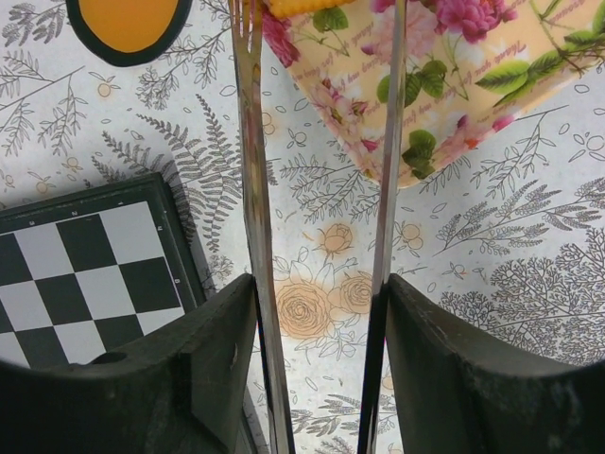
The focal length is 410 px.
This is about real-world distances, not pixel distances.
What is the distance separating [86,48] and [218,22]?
0.088m

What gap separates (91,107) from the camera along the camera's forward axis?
266 mm

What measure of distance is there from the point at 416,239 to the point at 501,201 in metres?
0.051

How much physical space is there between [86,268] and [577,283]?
30.4 cm

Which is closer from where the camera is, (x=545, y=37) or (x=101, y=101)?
(x=545, y=37)

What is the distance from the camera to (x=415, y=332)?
0.307ft

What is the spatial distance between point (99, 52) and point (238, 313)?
8.54 inches

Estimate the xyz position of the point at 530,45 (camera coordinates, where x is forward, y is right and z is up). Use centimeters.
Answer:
(19.6, 11.3, 8.9)

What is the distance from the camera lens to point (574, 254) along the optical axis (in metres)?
0.221

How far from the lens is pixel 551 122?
0.206m

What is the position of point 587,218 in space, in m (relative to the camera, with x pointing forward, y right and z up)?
(0.214, 0.156, 0.004)

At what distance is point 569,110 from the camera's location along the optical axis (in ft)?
0.665

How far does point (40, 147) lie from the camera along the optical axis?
0.283 meters

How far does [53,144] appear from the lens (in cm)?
28.0

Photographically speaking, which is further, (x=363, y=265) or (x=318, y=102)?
(x=363, y=265)

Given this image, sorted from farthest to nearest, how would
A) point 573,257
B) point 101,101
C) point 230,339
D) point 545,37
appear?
point 101,101
point 573,257
point 545,37
point 230,339

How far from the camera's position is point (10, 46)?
10.53 inches
